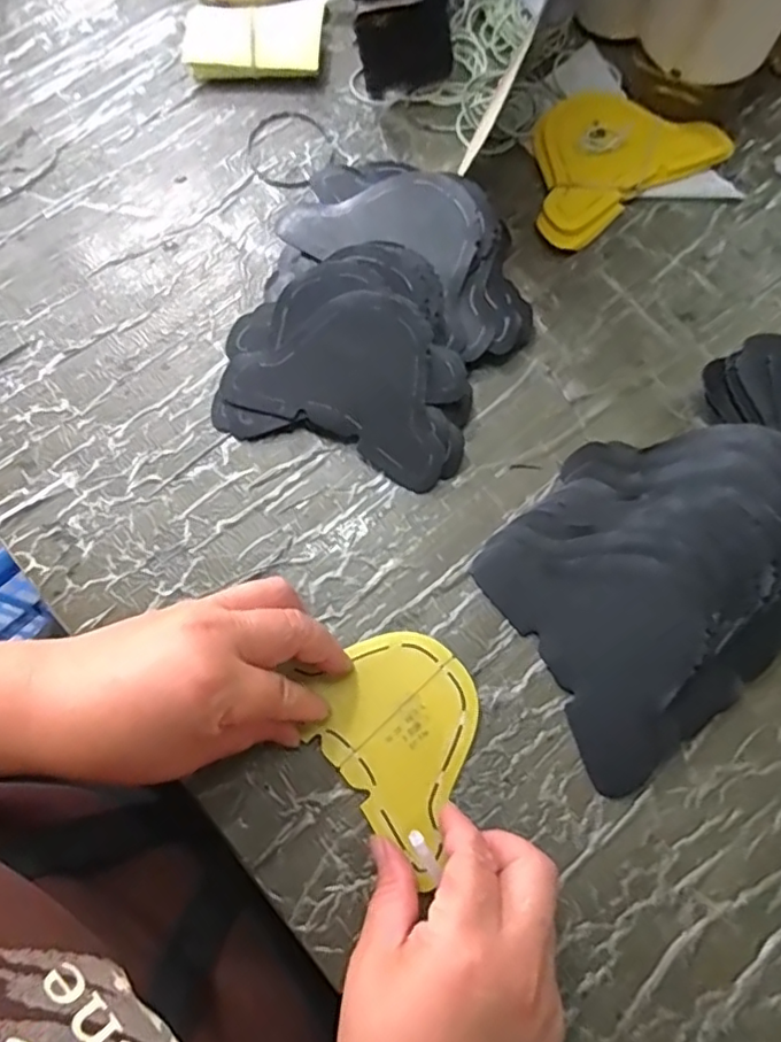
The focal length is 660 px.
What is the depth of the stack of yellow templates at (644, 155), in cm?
43.3
